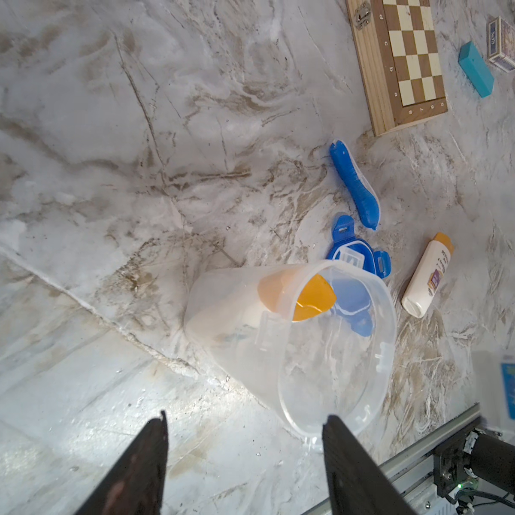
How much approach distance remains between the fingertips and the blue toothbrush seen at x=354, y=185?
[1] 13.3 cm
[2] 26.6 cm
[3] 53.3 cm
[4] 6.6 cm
2
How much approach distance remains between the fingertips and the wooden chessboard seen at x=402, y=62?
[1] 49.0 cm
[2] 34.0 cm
2
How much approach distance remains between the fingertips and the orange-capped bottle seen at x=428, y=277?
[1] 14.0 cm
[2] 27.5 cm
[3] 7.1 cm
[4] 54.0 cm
2
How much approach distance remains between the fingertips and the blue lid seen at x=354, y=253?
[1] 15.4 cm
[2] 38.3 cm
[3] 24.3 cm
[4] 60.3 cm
3
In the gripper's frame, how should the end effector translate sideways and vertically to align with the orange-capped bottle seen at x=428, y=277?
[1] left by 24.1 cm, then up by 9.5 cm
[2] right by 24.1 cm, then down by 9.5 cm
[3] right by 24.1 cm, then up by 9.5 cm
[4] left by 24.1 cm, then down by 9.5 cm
2
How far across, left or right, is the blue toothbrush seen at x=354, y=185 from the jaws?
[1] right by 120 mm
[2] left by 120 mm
1
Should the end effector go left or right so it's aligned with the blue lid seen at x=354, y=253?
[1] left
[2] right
2
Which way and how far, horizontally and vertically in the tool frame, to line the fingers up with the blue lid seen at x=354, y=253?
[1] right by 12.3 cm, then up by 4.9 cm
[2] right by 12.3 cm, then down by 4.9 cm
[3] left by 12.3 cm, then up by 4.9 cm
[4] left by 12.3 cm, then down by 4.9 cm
2
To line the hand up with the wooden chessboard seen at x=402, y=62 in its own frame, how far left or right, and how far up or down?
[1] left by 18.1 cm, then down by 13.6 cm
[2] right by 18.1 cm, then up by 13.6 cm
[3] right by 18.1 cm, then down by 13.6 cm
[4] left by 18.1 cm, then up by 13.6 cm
2
